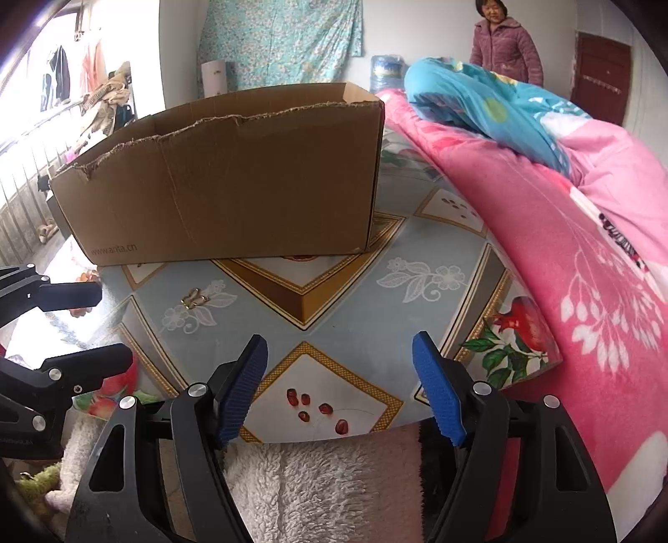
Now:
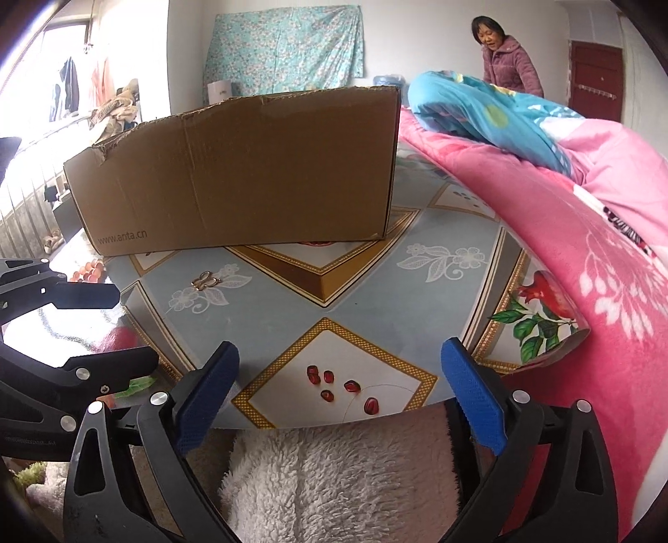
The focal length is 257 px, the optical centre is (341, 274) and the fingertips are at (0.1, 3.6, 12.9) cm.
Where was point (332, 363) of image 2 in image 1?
[309, 386]
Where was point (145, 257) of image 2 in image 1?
[137, 268]
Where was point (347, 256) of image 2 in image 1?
[329, 273]
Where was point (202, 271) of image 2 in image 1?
[191, 287]
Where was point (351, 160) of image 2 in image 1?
[332, 179]
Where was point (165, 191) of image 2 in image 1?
[150, 209]
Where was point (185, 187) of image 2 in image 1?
[169, 207]
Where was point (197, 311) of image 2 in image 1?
[188, 331]
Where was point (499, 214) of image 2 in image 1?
[487, 225]
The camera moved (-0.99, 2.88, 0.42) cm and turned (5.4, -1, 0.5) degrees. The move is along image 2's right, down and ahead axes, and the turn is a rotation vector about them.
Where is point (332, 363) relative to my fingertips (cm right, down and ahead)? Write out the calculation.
Same point in image 1: (309, 386)
Lens distortion: too large to triangulate
Depth by eye ≈ 11.6 cm
Right of the camera ≈ -0.4 cm
Down from the camera ≈ 4.2 cm
Offset = (right, down, depth) − fingertips = (-0.4, 4.2, 11.6) − (0.1, 3.6, 12.9) = (-0.5, 0.6, -1.3) cm
If I closed now, would that point be between the fingertips? yes
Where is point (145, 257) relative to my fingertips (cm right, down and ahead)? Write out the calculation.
Same point in image 1: (137, 268)
Lens distortion: too large to triangulate
Depth by eye ≈ 18.1 cm
Right of the camera ≈ -17.6 cm
Down from the camera ≈ -1.6 cm
Offset = (right, down, depth) − fingertips = (-17.6, -1.6, 18.1) − (0.1, 3.6, 12.9) = (-17.7, -5.2, 5.2) cm
If I closed now, would that point be between the fingertips? no
